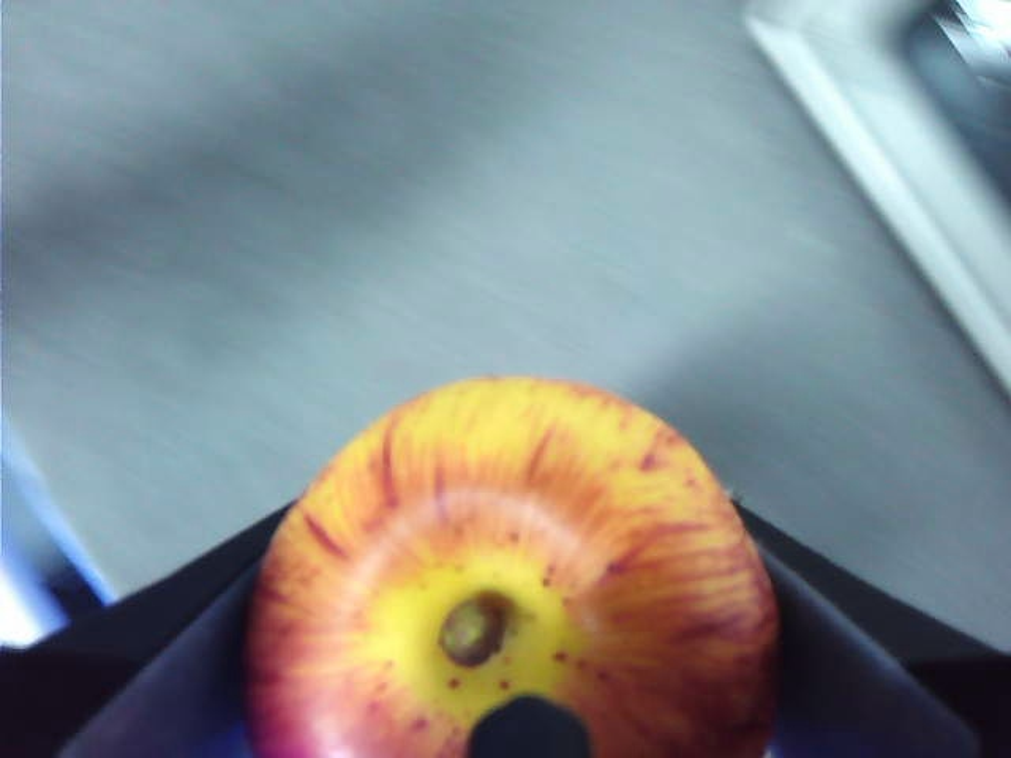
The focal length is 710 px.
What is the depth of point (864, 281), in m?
0.363
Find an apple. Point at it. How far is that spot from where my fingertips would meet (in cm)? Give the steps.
Where the fingertips would meet: pixel (517, 514), depth ≈ 13.4 cm
Apple: pixel (517, 537), depth ≈ 9.0 cm
Forward = object depth − fingertip depth = 9.0 − 13.4 = -4.4 cm
Right of the fingertips ≈ 0.0 cm
Down from the fingertips ≈ -0.6 cm
Total distance = √(forward² + right² + down²) = √((-4.4)² + 0.0² + (-0.6)²) = 4.4 cm
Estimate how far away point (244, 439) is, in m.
0.304
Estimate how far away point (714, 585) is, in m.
0.092
